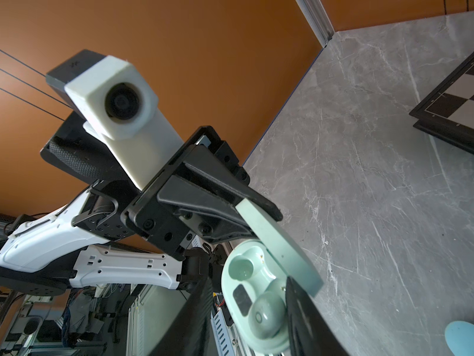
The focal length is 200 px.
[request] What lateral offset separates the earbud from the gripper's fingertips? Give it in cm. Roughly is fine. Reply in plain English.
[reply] Measured left/right from the fingertips, the earbud sits 1 cm right.
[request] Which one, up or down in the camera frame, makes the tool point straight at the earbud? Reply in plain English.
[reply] In my own camera frame, to point at the earbud I have to go down.
